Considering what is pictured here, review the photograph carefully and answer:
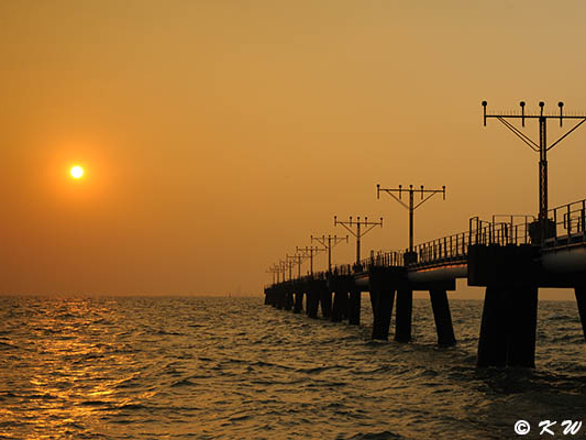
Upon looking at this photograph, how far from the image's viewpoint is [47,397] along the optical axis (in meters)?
31.2

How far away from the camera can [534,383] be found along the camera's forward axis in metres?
33.5

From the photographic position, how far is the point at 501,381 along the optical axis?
1330 inches

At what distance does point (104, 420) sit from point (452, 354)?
28245mm

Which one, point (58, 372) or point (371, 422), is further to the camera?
point (58, 372)

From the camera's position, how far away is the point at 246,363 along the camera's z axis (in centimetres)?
4439

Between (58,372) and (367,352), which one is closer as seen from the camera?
(58,372)

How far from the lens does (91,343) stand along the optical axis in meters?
61.6

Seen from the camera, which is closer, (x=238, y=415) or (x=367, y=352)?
(x=238, y=415)

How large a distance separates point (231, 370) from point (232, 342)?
20.8 meters

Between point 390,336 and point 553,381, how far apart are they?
35898mm

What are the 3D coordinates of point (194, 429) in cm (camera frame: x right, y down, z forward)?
(-288, 610, 2453)

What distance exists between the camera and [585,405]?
27984mm

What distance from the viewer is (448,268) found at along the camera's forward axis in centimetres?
4830

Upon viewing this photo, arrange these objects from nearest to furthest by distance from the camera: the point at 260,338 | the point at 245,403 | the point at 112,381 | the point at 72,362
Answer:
the point at 245,403 < the point at 112,381 < the point at 72,362 < the point at 260,338

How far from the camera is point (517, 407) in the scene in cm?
2735

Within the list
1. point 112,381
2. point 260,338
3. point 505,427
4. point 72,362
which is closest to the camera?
point 505,427

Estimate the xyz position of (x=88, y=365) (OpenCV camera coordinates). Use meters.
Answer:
(-10.60, 7.56, 43.77)

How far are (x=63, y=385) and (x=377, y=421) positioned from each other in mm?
15350

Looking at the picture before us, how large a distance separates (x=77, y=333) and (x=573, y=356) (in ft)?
149

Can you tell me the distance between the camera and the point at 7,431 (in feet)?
80.6

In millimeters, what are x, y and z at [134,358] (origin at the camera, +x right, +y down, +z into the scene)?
(-9032, 7875, 48123)

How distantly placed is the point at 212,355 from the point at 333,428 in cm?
2570
